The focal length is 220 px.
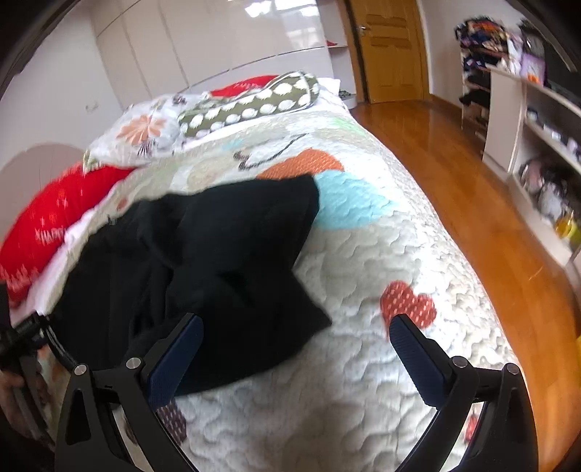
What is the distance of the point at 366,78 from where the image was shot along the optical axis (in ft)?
6.021

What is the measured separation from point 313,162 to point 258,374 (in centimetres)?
23.6

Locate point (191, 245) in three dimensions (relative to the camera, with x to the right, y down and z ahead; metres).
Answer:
(-0.099, -0.005, 0.197)

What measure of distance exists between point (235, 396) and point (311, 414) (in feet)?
0.168

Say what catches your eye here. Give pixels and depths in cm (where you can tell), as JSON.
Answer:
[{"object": "pants", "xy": [203, 261], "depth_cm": 17.7}, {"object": "brown wooden door", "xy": [389, 47]}]

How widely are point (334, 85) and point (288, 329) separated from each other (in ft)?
3.799

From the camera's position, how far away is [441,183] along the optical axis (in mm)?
994

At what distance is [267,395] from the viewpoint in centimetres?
11.9

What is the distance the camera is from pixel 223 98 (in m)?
0.567

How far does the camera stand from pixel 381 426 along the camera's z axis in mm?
93

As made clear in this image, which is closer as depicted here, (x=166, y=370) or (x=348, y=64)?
(x=166, y=370)

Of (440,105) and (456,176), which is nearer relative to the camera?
(456,176)

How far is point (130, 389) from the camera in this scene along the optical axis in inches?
1.78

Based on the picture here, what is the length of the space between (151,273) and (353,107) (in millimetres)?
2531

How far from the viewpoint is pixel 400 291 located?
14.9cm

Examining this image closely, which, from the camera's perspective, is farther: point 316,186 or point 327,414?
point 316,186

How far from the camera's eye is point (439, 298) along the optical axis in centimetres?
14.3

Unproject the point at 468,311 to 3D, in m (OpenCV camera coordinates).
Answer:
(0.141, 0.050, 0.139)
